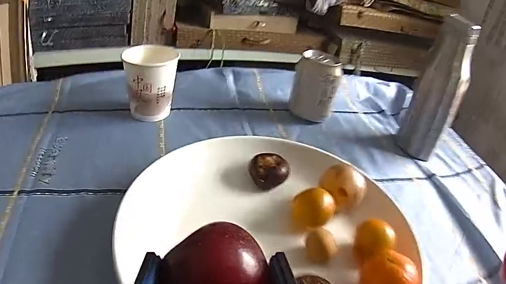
Comparing the dark brown fruit at (269, 169) with the grey bottle at (438, 94), the longer one in reality is the grey bottle.
The answer for where the dark brown fruit at (269, 169) is vertically in the image relative to the paper cup at (150, 67) is down.
The grey bottle at (438, 94), when compared with the paper cup at (150, 67) in the photo, sits on the right.
To reach the white plate at (198, 184), the grey bottle at (438, 94) would have to move horizontally in the image, toward the left.
Left/right direction to push the grey bottle at (438, 94) to the dark brown fruit at (269, 169): left.
The vertical direction in the picture that takes the grey bottle at (438, 94) to the white plate at (198, 184) is down.
